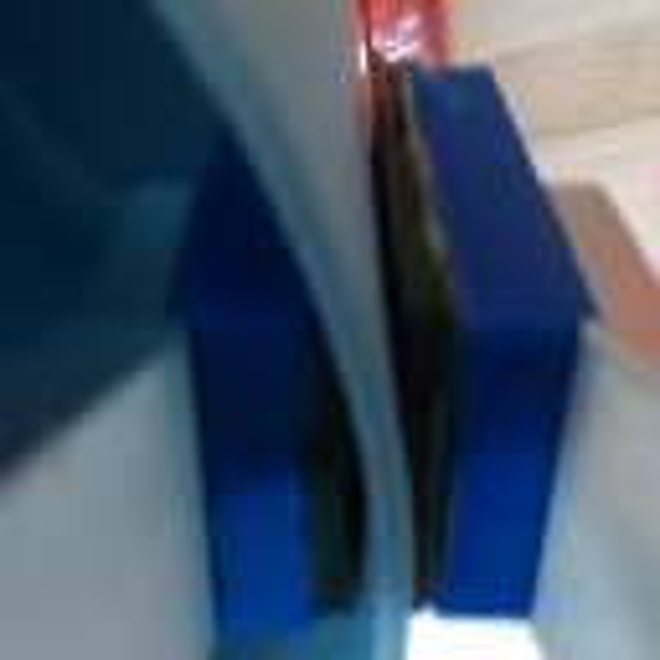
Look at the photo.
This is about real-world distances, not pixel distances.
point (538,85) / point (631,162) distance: 5.3 centimetres
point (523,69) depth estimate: 29.2 centimetres
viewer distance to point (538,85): 29.3 centimetres
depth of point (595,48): 28.4 centimetres
